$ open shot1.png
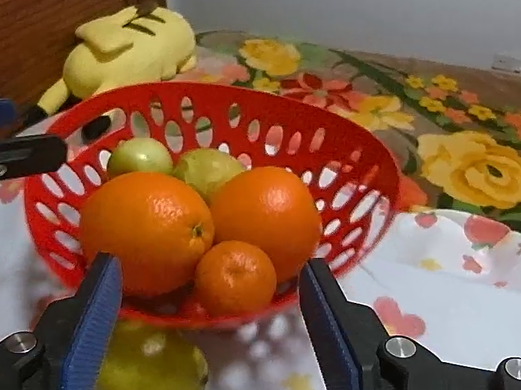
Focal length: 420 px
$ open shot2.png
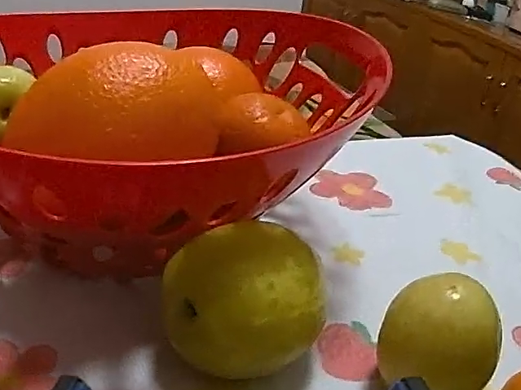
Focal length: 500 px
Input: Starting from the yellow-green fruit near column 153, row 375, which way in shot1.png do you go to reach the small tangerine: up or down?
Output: up
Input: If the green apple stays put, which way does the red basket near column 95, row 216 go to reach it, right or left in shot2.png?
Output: right
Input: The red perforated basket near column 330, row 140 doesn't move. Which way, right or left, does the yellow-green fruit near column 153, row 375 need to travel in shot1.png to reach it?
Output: right
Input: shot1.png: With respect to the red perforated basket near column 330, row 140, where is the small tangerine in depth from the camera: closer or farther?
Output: closer
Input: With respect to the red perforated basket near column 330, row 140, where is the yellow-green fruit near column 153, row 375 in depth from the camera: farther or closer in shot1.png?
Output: closer
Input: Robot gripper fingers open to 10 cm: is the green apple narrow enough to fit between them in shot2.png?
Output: yes
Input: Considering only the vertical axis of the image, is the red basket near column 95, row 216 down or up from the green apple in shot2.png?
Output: up
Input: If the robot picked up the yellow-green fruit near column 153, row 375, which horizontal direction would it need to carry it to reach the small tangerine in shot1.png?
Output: right
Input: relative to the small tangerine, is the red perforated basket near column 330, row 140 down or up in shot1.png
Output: up
